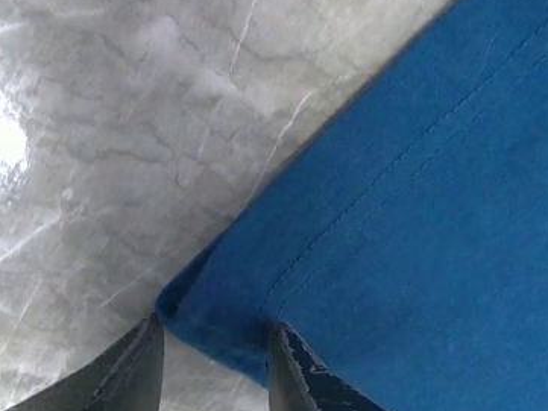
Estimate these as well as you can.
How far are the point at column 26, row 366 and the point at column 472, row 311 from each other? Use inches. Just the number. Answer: 4.8
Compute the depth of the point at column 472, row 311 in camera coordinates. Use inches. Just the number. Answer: 6.6
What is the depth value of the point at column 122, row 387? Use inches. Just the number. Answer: 3.8
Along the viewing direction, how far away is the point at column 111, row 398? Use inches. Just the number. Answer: 3.5
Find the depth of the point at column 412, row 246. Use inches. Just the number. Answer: 6.1
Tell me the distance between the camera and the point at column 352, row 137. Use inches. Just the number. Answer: 5.5
